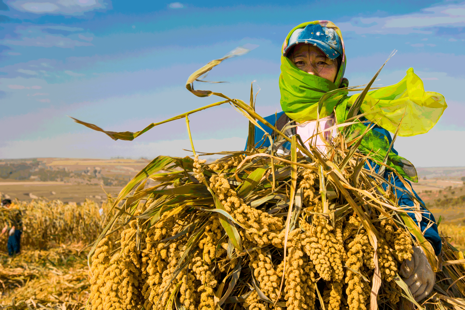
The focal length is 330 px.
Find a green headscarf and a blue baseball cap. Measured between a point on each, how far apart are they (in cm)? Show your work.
Green headscarf: pixel (373, 102), depth ≈ 112.4 cm
Blue baseball cap: pixel (317, 40), depth ≈ 123.0 cm
Gap in the image plane ≈ 29.5 cm
Depth gap = 123.0 - 112.4 = 10.6 cm
Total distance = sqrt(gap in the image plane^2 + depth gap^2) = sqrt(29.5^2 + 10.6^2) = 31.3 cm
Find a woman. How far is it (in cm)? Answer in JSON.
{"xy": [380, 106], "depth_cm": 109.1}
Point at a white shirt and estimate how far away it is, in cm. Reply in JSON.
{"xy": [312, 131], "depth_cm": 128.9}
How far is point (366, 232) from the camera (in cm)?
71.1
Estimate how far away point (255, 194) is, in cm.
73.0
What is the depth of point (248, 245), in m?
0.684
